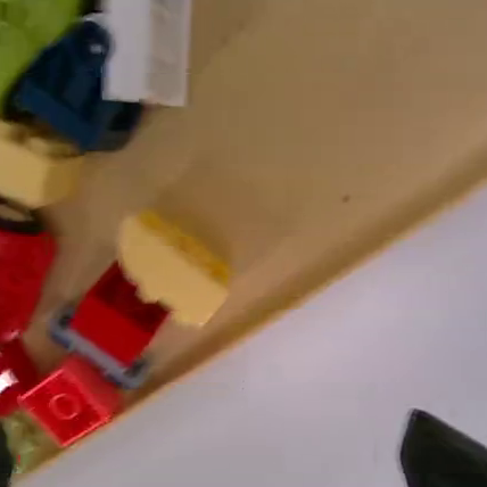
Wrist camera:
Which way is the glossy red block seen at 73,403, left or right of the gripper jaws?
From what I can see, left.
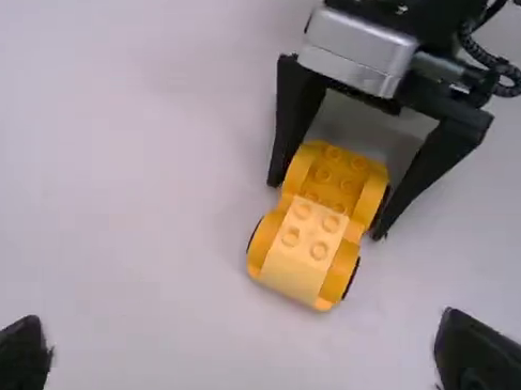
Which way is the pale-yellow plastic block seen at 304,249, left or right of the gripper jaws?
From what I can see, right.
